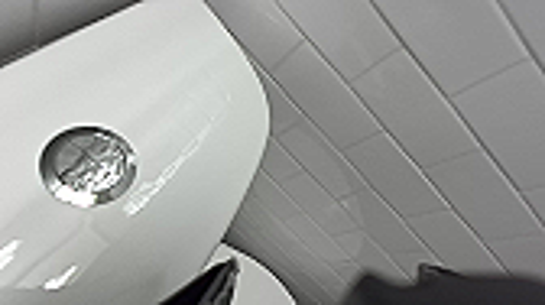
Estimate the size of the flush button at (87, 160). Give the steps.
Real span ≈ 5.8 cm
Endpoints: (87, 128), (87, 206)
Apparent span = 206 - 128 = 78 px
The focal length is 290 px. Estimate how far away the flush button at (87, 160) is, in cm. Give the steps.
Distance from the camera = focal length * real span / apparent span = 290 * 5.8 / 78 = 21.6 cm
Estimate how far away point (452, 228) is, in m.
0.439
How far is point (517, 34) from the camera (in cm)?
26.8
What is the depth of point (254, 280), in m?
0.668
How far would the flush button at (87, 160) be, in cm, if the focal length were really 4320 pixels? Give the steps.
Distance from the camera = focal length * real span / apparent span = 4320 * 5.8 / 78 = 321.2 cm
